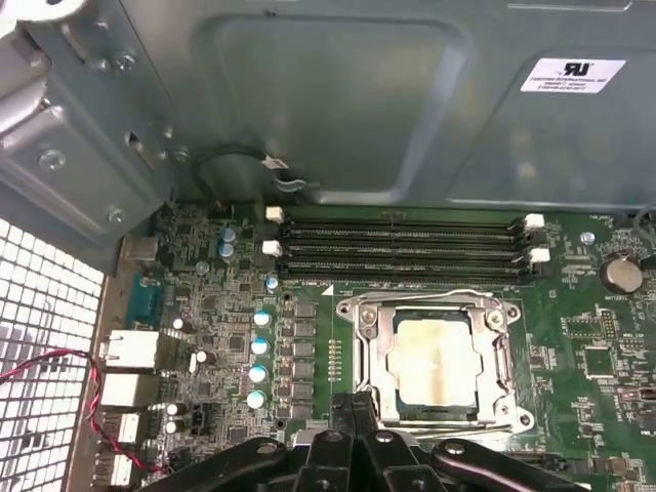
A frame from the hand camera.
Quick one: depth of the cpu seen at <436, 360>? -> 21.0 cm
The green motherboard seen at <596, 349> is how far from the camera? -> 22.2 cm
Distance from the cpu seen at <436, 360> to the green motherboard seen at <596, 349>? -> 9.3 cm
